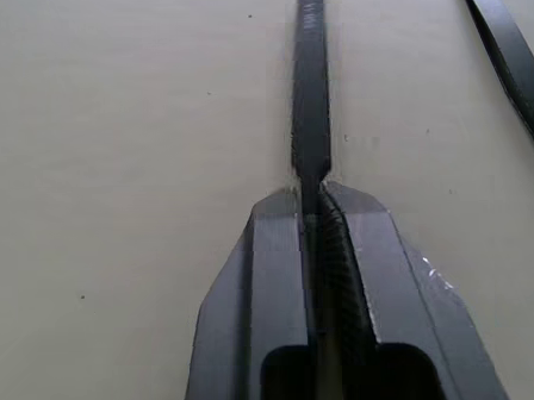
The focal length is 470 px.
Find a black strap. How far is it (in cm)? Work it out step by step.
Location: (519, 72)
Edges: (491, 60), (526, 43)
Size in the image = √((526 − 491)² + (60 − 43)²) = 39 px
Physical size ≈ 1.2 cm
Distance from the camera = focal length × physical size ÷ size in the image = 470 × 1.2 ÷ 39 = 14.5 cm
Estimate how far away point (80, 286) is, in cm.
9.3
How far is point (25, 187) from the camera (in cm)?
10.8
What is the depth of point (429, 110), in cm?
12.7
